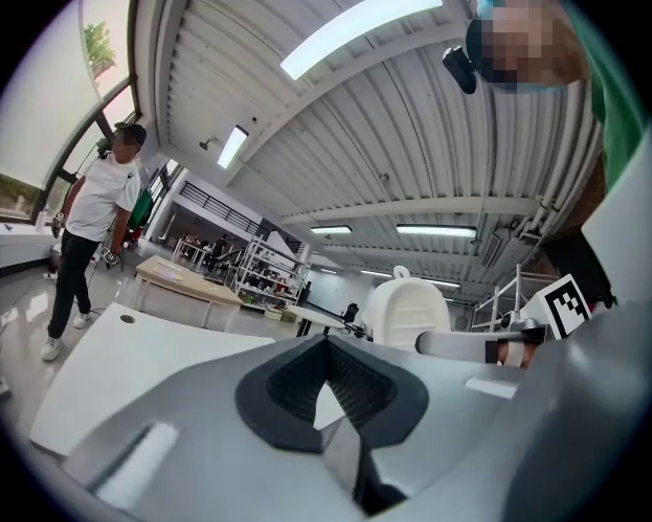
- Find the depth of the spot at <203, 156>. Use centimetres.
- 251.4 centimetres
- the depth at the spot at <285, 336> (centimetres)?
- 302.2 centimetres
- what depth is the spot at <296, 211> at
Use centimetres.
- 394.3 centimetres
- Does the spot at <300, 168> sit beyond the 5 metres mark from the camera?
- no
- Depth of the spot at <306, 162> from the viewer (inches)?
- 86.1 inches
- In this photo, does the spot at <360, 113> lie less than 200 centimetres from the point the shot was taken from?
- yes
